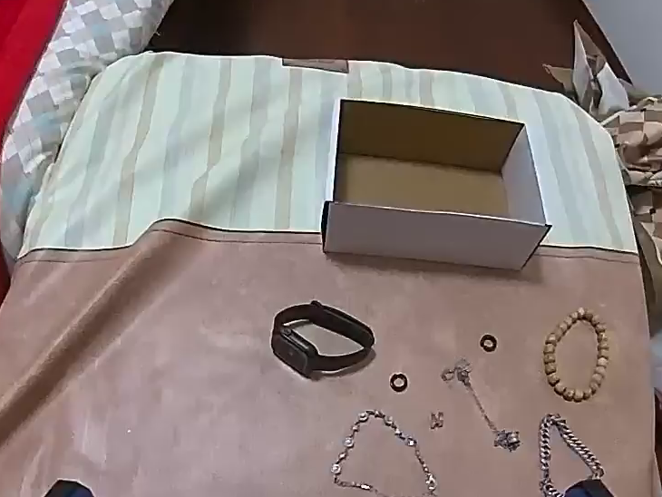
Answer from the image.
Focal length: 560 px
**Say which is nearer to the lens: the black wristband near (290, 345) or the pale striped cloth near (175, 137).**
the black wristband

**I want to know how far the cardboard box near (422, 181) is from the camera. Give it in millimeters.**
518 millimeters

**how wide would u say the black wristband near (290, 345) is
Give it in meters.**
0.077 meters

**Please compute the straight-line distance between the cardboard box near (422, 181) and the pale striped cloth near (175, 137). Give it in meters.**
0.247 meters

